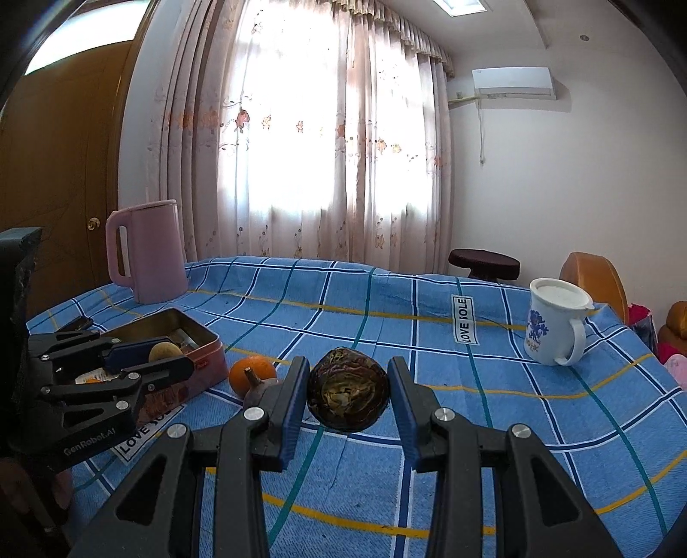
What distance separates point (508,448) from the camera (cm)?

5.9 centimeters.

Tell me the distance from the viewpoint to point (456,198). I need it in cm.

229.9 centimeters.

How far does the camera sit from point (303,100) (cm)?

112.6 centimeters.

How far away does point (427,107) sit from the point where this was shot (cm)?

177.5 centimeters.

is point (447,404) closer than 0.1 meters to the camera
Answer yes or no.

No.

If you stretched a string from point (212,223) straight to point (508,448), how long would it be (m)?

1.234 meters.

